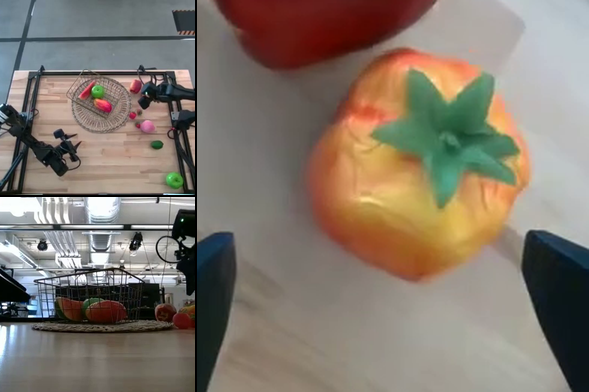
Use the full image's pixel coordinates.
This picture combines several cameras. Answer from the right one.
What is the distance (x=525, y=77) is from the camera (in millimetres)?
237

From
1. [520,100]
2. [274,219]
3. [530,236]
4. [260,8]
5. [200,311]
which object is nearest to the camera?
[200,311]

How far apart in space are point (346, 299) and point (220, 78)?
105mm

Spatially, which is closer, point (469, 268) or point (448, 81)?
point (448, 81)

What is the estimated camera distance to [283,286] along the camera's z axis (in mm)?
195

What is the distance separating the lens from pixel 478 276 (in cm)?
22.2

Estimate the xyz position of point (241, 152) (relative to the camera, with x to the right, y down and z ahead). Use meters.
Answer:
(-0.062, -0.018, 0.193)

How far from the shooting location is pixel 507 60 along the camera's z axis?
234mm

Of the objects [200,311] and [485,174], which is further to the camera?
[485,174]

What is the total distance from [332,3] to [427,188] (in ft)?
0.21

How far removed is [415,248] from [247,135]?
0.09 metres

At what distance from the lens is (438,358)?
0.21 meters

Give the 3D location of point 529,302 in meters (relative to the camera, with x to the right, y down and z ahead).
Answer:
(0.061, 0.048, 0.228)

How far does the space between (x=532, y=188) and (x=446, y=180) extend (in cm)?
9.9

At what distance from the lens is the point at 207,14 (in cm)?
19.2

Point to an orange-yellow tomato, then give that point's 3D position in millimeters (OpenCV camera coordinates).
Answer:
(416,187), at (7, -3, 149)

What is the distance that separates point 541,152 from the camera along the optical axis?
0.775 feet

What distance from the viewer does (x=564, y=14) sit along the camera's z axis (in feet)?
0.81
